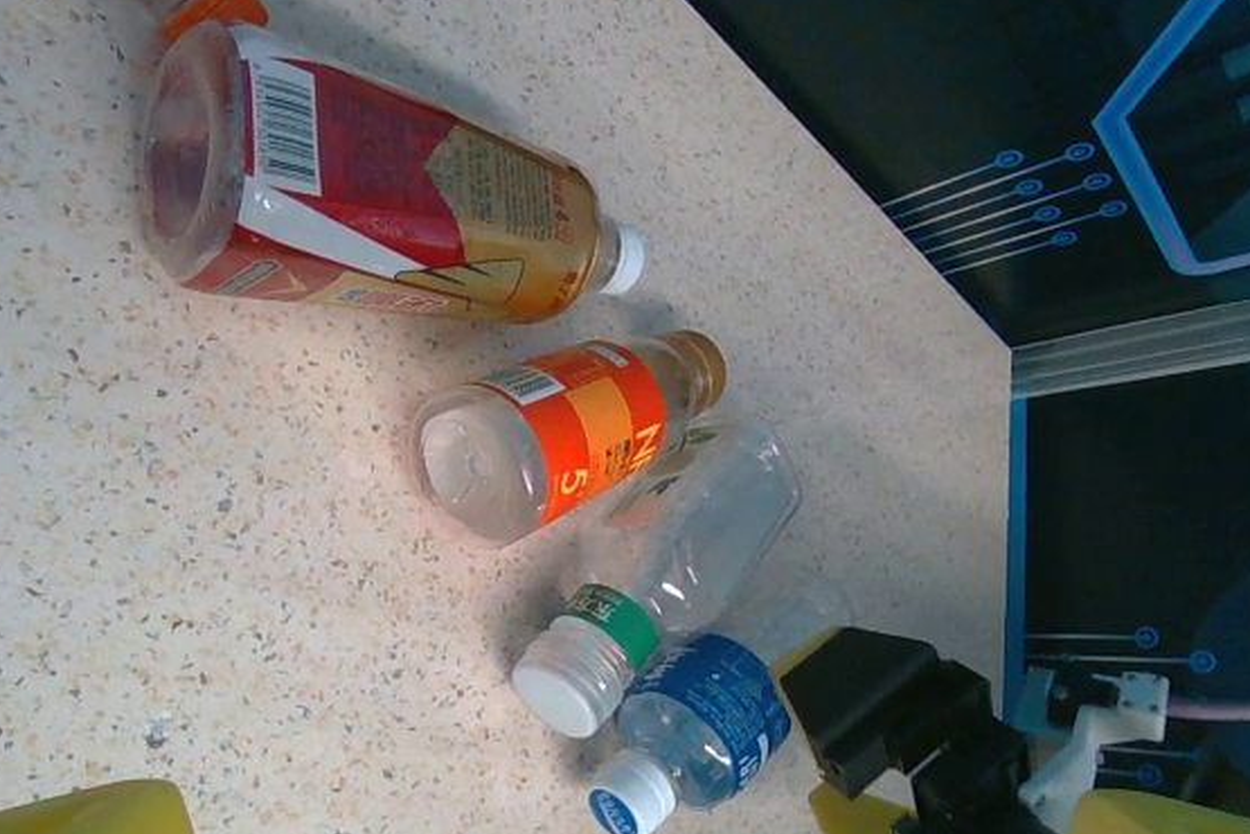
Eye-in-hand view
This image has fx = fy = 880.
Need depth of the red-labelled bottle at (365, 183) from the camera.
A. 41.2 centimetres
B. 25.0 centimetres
B
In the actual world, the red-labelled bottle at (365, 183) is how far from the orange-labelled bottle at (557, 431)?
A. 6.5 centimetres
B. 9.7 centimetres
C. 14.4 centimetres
B
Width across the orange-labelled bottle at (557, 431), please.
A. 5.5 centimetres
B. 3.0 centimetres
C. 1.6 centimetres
A
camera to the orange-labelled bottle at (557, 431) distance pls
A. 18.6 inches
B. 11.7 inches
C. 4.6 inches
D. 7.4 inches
B
